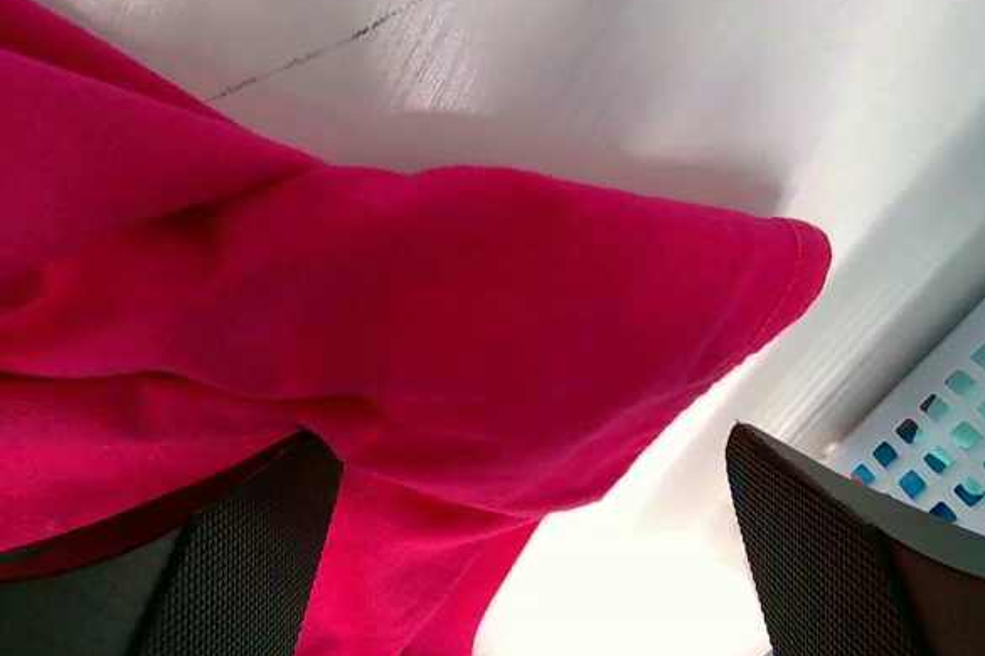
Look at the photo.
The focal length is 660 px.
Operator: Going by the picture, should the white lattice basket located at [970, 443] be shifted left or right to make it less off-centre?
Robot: left
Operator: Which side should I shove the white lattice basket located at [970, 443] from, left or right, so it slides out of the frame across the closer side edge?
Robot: left
